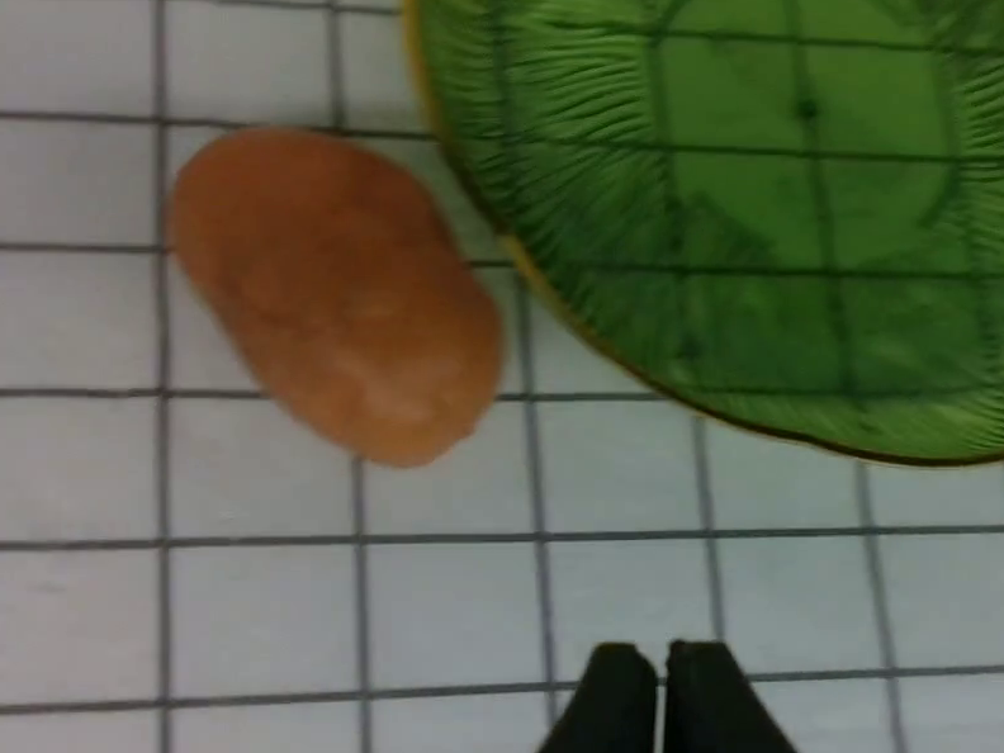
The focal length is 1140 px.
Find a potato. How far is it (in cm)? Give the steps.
Position in the image: (350, 303)
Edges: (238, 132), (450, 445)
Size in pixels = sqrt((450 - 238)**2 + (445 - 132)**2) = 378 px
Actual size ~ 9.3 cm
Depth = focal length * actual size / size in pixels = 1140 * 9.3 / 378 = 28.0 cm
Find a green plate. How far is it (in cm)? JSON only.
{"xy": [852, 185], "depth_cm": 36.7}
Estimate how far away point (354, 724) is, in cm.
29.4
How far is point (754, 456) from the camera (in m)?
0.335
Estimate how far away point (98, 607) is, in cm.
28.8
